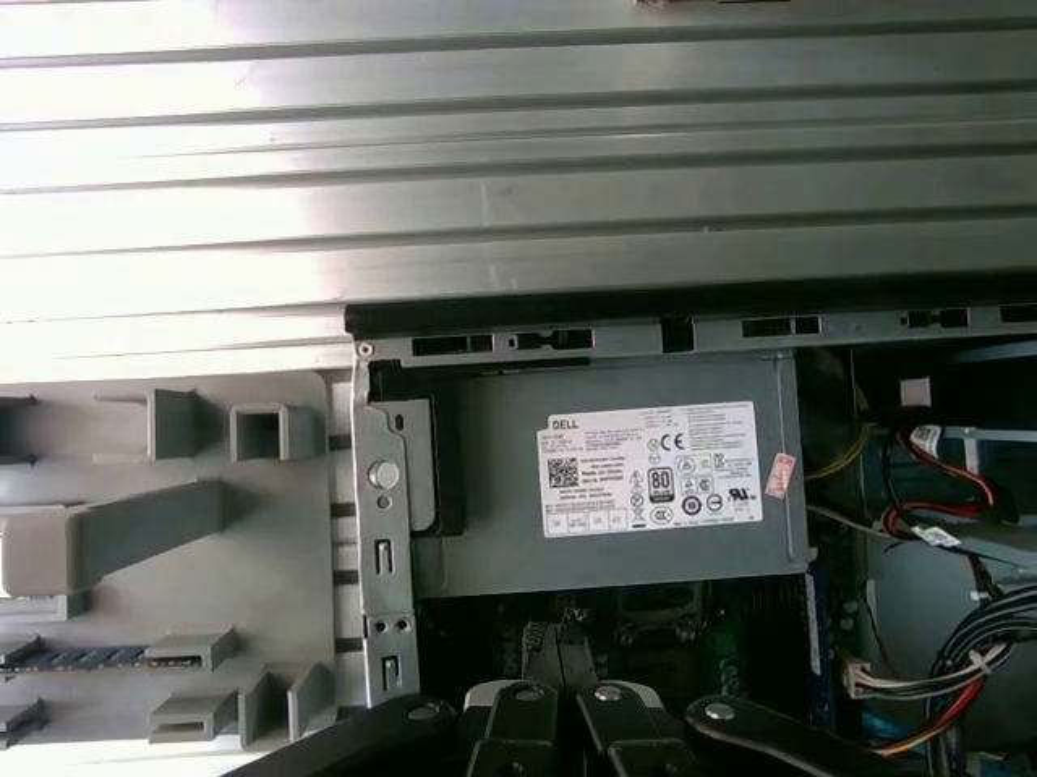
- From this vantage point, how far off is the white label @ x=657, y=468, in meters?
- 0.226 meters.
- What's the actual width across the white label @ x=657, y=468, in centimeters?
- 4.1 centimeters.
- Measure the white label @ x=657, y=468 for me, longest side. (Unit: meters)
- 0.077 meters.
